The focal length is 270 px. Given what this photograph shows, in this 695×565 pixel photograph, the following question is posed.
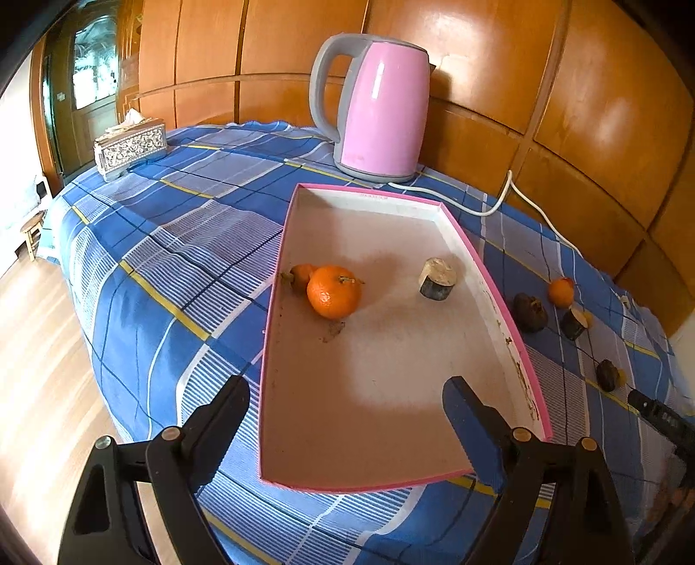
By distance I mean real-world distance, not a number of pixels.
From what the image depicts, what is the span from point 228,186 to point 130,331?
0.25m

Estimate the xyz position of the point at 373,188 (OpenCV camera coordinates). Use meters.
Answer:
(0.042, -0.169, 0.367)

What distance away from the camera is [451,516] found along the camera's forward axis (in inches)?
4.63

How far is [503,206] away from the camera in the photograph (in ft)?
1.41

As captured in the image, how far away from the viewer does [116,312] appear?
0.18m

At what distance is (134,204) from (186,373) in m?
0.31

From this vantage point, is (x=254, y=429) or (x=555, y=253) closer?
(x=254, y=429)

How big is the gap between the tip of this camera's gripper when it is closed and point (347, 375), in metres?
0.04

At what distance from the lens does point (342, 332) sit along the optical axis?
0.633 feet

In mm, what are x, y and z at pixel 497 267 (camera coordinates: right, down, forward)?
(191, -45, 295)

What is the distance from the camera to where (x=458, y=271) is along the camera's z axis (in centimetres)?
26.1

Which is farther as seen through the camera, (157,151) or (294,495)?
(157,151)

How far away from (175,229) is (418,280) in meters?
0.27

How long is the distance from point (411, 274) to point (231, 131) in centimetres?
63.1

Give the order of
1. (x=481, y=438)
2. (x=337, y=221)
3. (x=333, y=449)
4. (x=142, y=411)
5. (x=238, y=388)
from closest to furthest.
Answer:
(x=481, y=438) → (x=238, y=388) → (x=333, y=449) → (x=142, y=411) → (x=337, y=221)

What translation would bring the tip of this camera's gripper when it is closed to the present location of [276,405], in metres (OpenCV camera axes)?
(-0.041, 0.027, 0.019)

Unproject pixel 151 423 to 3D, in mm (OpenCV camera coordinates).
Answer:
(-173, 108, 173)

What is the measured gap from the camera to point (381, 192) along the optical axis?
11.77 inches

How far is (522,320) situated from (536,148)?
15.83 inches

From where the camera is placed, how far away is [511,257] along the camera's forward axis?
0.32m

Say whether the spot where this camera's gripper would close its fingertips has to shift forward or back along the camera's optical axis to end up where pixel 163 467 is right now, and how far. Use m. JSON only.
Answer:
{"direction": "back", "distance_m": 0.082}

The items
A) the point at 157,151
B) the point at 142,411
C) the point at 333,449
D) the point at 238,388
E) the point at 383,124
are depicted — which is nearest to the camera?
the point at 238,388

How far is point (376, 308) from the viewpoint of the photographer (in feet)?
0.70

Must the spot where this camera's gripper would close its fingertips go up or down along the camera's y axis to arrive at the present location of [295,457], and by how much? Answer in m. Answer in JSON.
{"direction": "down", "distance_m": 0.052}

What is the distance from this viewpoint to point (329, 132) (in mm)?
347

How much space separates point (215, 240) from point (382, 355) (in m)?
0.19

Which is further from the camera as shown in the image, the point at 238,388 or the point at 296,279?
the point at 296,279
